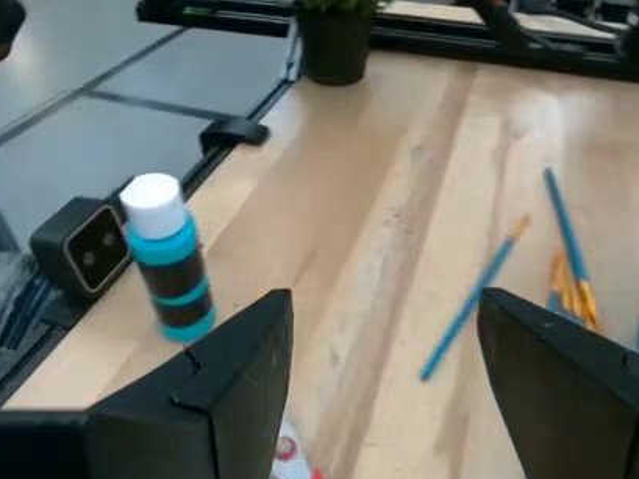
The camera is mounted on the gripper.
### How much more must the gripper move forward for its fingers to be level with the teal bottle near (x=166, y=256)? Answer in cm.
13.1 cm

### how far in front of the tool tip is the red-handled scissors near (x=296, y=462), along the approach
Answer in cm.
8.5 cm

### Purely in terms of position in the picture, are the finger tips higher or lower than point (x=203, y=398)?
higher

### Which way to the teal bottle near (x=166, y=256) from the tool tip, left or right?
left

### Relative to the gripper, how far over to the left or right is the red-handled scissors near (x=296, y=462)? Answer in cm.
2.9 cm to the left

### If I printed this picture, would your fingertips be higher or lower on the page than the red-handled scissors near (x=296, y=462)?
higher

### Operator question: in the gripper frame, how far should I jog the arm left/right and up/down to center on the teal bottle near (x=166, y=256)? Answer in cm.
9.4 cm to the left, then 5.0 cm down

